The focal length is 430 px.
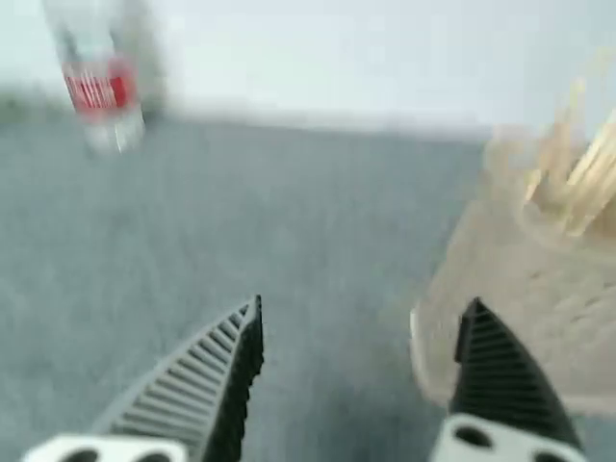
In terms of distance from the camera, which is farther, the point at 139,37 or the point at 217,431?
the point at 139,37

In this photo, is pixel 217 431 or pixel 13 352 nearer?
pixel 217 431

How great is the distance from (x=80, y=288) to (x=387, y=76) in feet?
1.178

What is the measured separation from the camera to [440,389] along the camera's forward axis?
278 mm

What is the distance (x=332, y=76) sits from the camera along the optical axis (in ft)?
1.555

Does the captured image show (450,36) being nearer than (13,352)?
No

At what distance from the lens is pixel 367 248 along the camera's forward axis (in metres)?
0.381

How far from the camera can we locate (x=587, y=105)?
1.471 feet

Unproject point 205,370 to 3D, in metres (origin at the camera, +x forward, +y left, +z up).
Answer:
(0.094, 0.022, -0.029)

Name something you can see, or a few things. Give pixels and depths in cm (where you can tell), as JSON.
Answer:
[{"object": "basket", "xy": [540, 289]}, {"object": "bottle", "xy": [95, 88], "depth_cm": 42.0}]

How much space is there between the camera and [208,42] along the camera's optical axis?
468 mm

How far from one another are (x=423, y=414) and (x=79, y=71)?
1.360 feet

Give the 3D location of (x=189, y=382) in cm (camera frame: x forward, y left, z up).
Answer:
(9.1, 2.4, -3.1)

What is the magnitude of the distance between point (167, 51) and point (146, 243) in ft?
0.792

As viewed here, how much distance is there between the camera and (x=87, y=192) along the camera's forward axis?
15.93 inches

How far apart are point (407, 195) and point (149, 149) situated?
0.909 feet

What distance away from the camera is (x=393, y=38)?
1.445 ft

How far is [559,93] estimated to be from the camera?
1.473 feet
